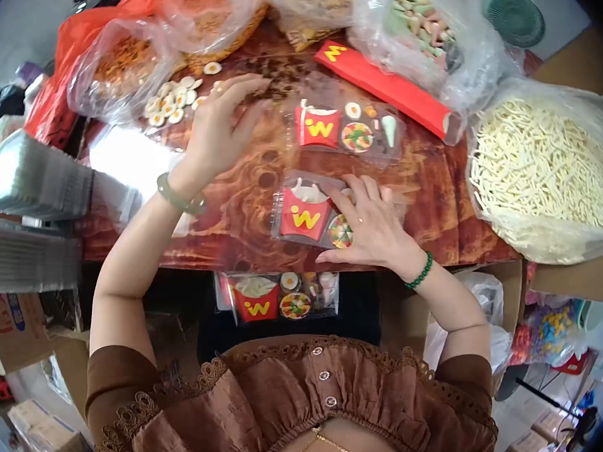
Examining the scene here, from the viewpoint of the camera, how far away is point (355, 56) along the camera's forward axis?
1.257 feet

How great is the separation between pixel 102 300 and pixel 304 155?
38.0 centimetres

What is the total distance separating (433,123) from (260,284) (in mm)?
460

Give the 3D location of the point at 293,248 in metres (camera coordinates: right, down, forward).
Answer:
(-0.013, 0.037, 0.387)

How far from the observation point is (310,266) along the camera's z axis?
15.52 inches

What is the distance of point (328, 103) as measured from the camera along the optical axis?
399 millimetres

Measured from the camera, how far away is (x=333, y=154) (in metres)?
0.40

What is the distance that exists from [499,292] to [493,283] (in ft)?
0.14

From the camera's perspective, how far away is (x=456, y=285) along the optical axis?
29.3 cm

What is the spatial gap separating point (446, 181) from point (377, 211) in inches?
7.85

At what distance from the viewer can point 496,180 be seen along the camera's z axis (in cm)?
38.1

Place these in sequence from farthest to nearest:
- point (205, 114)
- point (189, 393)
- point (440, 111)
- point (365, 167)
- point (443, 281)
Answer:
1. point (440, 111)
2. point (365, 167)
3. point (443, 281)
4. point (205, 114)
5. point (189, 393)

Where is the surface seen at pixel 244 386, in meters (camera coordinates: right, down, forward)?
(-0.054, 0.160, 0.194)

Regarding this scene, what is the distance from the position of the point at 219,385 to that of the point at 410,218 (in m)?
0.39

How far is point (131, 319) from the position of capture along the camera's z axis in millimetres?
228

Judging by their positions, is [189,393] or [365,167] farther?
[365,167]

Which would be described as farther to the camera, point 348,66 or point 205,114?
point 348,66

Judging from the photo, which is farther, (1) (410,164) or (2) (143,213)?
(1) (410,164)

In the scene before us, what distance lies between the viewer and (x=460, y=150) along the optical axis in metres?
0.40

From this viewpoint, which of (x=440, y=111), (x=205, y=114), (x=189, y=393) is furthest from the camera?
(x=440, y=111)

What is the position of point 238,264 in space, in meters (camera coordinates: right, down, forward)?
(-0.104, 0.064, 0.384)

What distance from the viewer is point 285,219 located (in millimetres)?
366

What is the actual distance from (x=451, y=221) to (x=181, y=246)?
1.659 ft
